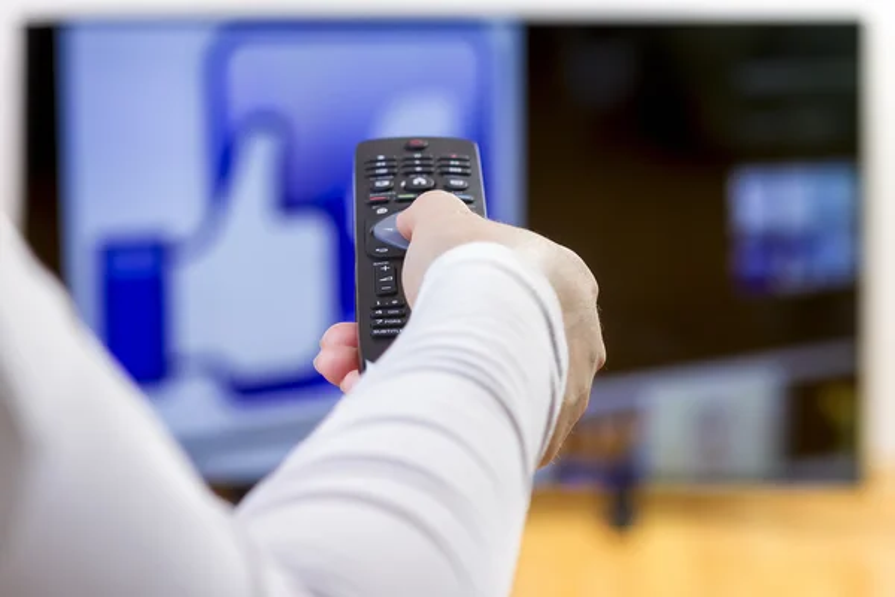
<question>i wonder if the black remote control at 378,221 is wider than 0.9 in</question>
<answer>Yep</answer>
